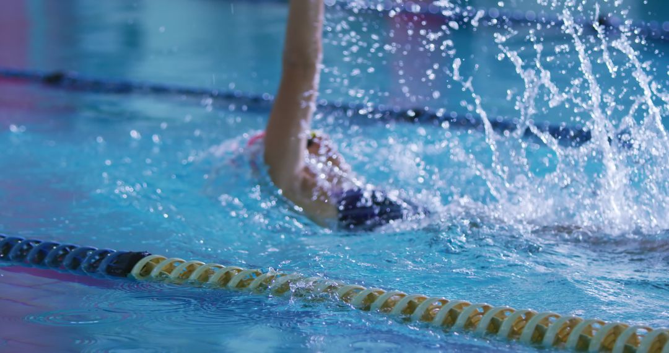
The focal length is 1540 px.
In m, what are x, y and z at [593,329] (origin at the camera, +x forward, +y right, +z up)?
(2.94, 0.49, -0.29)

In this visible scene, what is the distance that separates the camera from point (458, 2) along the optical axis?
15297 millimetres

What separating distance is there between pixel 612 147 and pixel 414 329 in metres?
2.37

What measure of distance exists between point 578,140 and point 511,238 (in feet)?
7.01

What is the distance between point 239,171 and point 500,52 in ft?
22.5

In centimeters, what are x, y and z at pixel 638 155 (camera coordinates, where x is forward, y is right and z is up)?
(506, 100, 7)

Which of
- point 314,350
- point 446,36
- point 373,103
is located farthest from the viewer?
point 446,36

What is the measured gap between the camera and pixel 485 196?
19.6 ft

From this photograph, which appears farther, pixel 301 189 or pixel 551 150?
pixel 551 150

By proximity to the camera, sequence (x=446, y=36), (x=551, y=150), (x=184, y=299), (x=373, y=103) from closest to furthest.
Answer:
(x=184, y=299) → (x=551, y=150) → (x=373, y=103) → (x=446, y=36)

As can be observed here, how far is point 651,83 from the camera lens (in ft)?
23.5

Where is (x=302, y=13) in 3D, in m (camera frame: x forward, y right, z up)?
(4.67, -0.10, 0.50)

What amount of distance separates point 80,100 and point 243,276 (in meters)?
5.85

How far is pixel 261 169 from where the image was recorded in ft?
16.6

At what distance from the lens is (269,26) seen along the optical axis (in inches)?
566

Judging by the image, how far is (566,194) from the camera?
5.22 m

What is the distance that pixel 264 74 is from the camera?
10.7m

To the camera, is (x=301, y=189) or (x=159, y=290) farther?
(x=301, y=189)

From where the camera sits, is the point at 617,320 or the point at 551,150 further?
the point at 551,150

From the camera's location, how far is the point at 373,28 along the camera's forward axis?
42.4 feet

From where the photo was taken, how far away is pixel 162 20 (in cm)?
1477

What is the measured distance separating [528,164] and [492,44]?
6381 mm

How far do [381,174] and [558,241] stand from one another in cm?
214
